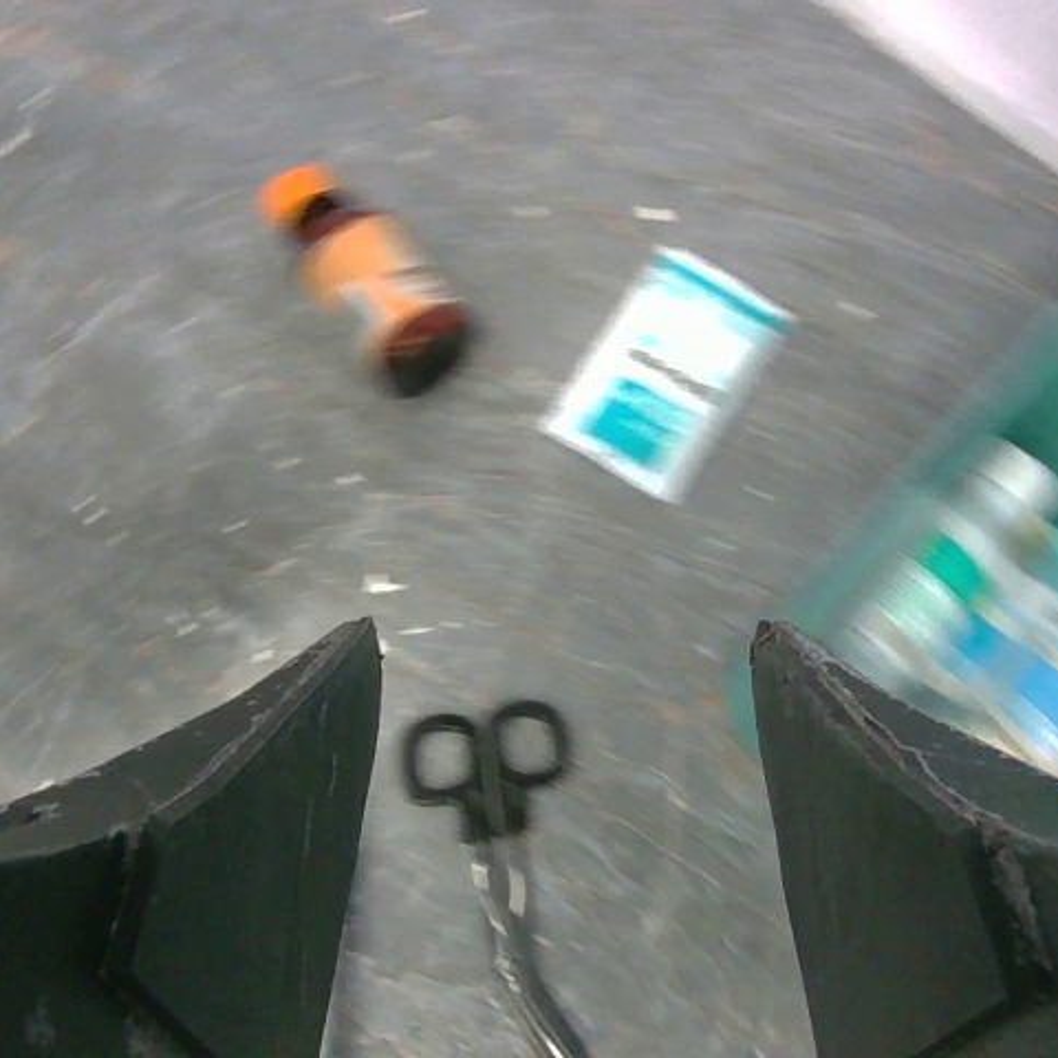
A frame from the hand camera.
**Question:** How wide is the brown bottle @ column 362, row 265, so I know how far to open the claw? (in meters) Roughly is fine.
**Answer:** about 0.04 meters

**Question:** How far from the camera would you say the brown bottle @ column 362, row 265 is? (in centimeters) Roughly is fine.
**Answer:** about 36 centimeters

